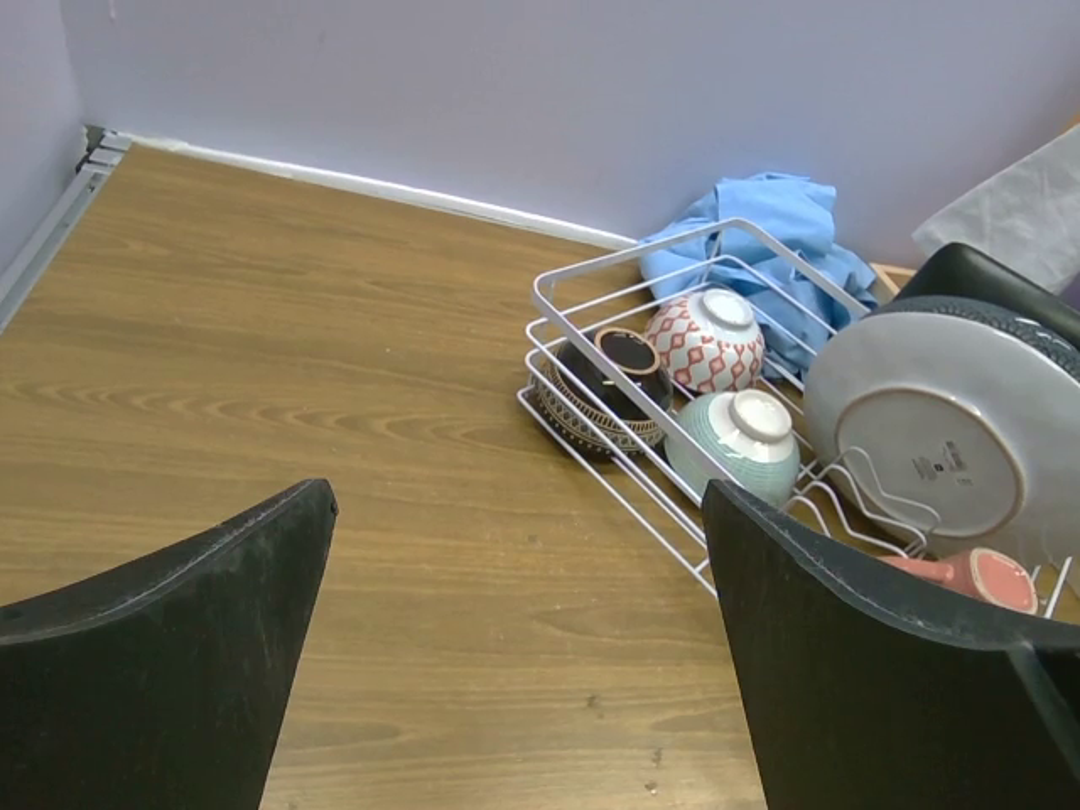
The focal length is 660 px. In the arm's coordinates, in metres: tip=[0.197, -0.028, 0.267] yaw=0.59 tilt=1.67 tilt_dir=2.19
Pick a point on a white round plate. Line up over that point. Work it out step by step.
White round plate: pixel (966, 417)
Going straight down, the gripper lands at: (373, 807)
Error right in the picture ≈ 0.319 m
Error up in the picture ≈ 0.207 m
Picture right, in the arm's axes = (cos(yaw), sin(yaw)) = (cos(0.59), sin(0.59)) = (0.831, 0.556)
Picture up, in the arm's axes = (-sin(yaw), cos(yaw)) = (-0.556, 0.831)
Move = error right × picture right + error up × picture up = 0.319 × (0.831, 0.556) + 0.207 × (-0.556, 0.831) = (0.150, 0.349) m
Goal = tip + move = (0.197, -0.028) + (0.150, 0.349) = (0.347, 0.321) m
Distance to move = √(0.150² + 0.349²) = 0.380 m
Already lined up (within 0.02 m)? 0.380 ≥ 0.02, so no
